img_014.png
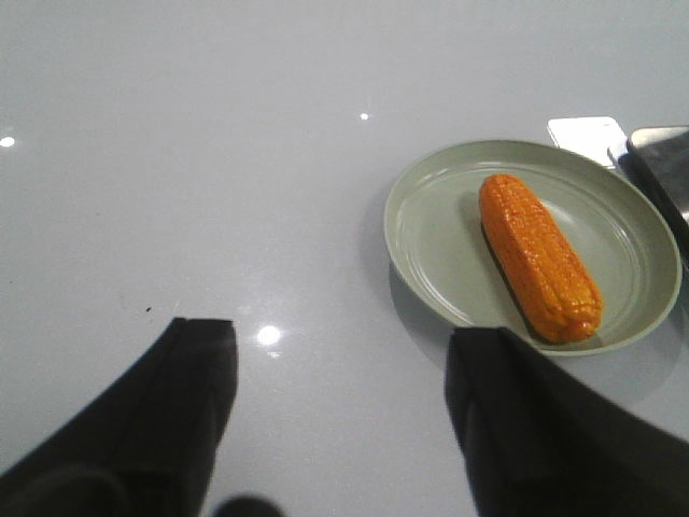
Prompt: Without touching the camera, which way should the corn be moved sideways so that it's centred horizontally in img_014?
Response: Left

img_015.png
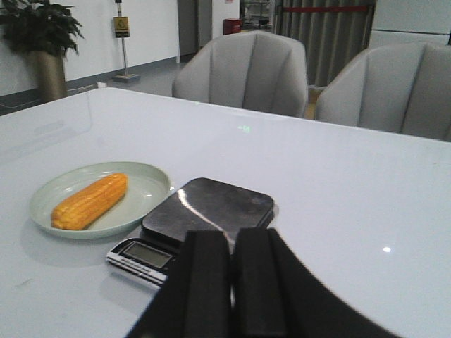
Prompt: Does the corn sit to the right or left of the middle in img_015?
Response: Left

